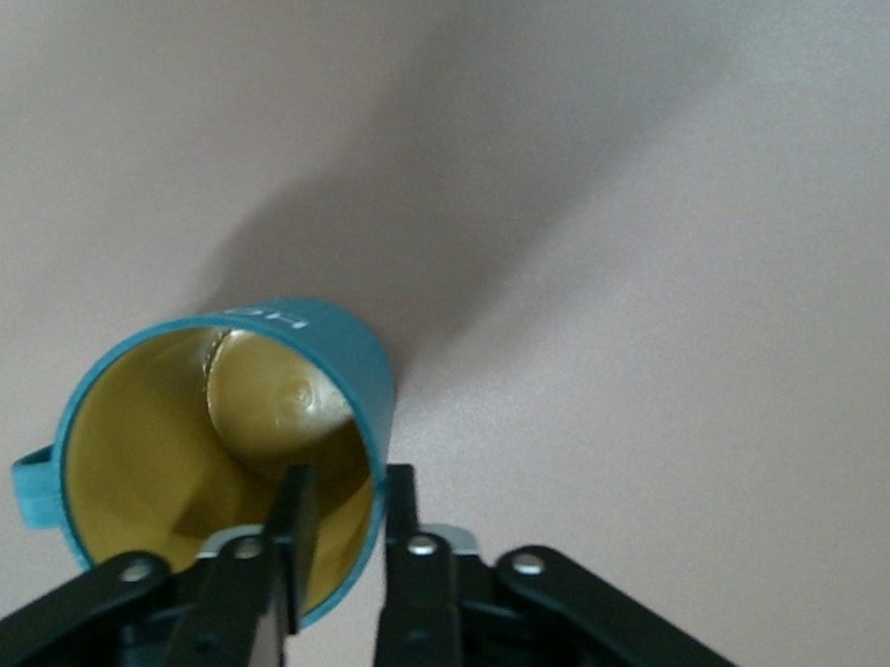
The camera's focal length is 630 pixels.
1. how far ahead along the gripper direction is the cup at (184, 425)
2.4 in
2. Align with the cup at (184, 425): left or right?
left
